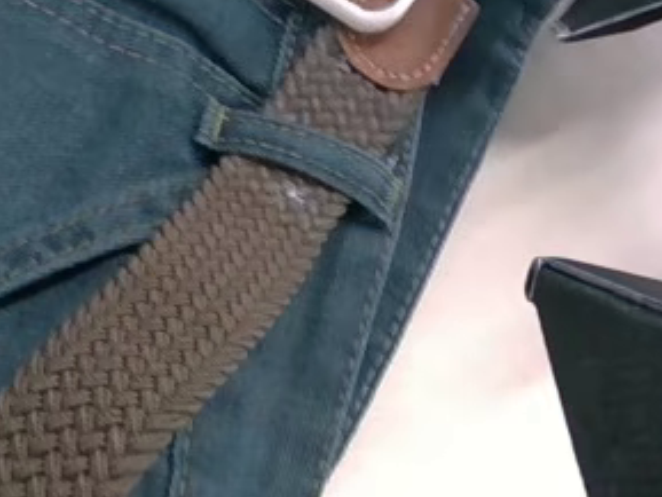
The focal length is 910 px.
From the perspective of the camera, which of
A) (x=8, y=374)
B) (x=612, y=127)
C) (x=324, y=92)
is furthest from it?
(x=612, y=127)

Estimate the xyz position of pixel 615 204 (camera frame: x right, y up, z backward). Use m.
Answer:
(0.083, 0.013, -0.285)

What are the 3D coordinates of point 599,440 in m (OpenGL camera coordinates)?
(0.026, -0.019, -0.095)

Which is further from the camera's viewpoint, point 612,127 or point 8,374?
point 612,127

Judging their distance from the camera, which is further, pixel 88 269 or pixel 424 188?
pixel 424 188

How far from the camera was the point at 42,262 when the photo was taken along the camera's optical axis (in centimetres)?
18.7

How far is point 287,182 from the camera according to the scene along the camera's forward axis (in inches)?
8.04

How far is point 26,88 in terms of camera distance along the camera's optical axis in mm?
198

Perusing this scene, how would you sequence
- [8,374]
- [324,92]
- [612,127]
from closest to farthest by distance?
[8,374]
[324,92]
[612,127]

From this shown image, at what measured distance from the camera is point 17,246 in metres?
0.189

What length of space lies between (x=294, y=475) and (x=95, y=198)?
0.242ft

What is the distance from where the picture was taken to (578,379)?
99mm

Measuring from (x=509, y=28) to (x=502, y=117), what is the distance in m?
0.029

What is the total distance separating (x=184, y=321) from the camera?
0.590 ft

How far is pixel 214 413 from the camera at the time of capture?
0.184m

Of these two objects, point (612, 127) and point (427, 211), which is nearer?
point (427, 211)

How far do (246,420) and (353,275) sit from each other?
42 mm

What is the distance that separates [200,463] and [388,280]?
68 mm

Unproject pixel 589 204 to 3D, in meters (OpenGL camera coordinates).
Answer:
(0.074, 0.013, -0.280)

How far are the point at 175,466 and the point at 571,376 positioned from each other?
0.095 metres

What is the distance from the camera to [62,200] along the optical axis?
195mm

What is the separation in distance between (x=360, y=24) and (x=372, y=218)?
0.047 m

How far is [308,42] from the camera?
22.3cm
